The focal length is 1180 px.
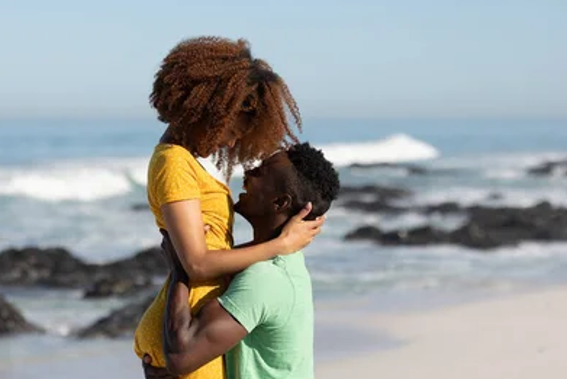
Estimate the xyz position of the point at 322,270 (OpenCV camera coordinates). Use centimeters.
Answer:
(52, 108, 1564)

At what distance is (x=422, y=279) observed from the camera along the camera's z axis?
47.7 feet

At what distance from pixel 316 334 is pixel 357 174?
95.2ft

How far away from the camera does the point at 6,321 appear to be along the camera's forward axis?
10984mm

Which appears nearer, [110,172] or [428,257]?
[428,257]

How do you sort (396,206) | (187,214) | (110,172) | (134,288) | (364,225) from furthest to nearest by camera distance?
(110,172), (396,206), (364,225), (134,288), (187,214)

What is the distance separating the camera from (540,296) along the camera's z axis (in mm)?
11784

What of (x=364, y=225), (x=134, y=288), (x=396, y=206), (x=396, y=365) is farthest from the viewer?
(x=396, y=206)

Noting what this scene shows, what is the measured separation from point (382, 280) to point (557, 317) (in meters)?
4.20

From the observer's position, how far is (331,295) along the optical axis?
13101mm

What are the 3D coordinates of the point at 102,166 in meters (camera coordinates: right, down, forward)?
(-5.55, -0.71, 36.20)

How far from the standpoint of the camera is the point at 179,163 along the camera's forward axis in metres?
3.25

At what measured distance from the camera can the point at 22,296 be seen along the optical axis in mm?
14142

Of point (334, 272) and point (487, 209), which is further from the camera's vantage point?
point (487, 209)

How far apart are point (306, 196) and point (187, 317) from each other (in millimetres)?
482

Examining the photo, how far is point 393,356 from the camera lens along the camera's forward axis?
9136mm

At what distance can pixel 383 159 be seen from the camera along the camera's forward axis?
58.5 meters

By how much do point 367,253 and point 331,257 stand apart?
84cm

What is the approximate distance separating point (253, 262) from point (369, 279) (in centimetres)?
1150

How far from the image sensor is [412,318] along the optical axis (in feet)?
36.1

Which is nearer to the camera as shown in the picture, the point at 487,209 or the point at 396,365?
the point at 396,365

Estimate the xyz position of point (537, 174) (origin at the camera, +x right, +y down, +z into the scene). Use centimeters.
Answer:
(849, -48, 3952)

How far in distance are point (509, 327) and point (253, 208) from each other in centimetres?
713
